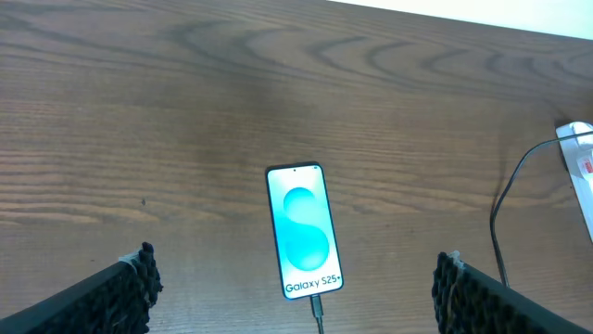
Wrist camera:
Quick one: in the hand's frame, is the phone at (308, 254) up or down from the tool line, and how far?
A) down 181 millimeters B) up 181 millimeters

A)

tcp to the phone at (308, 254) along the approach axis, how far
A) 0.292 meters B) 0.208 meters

B)

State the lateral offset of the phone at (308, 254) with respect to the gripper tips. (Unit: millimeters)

Right 11 millimeters.

